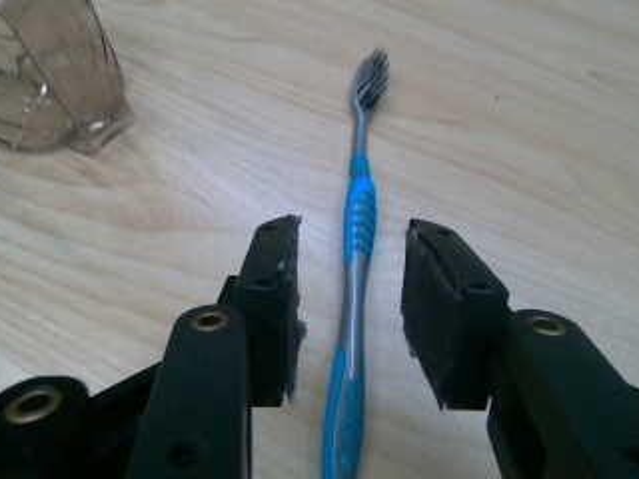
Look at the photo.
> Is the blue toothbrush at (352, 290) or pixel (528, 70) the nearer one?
The blue toothbrush at (352, 290).
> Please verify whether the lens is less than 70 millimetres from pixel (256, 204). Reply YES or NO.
NO.
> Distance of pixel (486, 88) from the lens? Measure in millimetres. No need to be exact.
About 210 millimetres.
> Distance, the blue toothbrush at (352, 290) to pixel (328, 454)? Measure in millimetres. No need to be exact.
About 54 millimetres.
